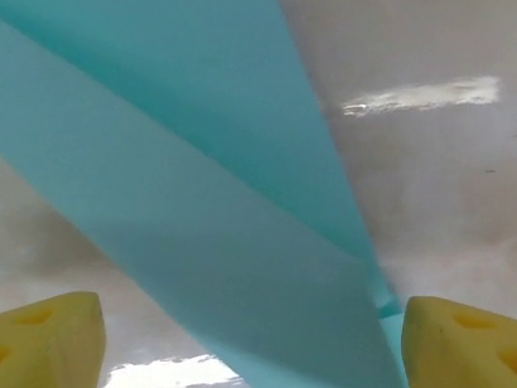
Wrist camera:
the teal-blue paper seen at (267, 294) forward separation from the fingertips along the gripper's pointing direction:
2 cm
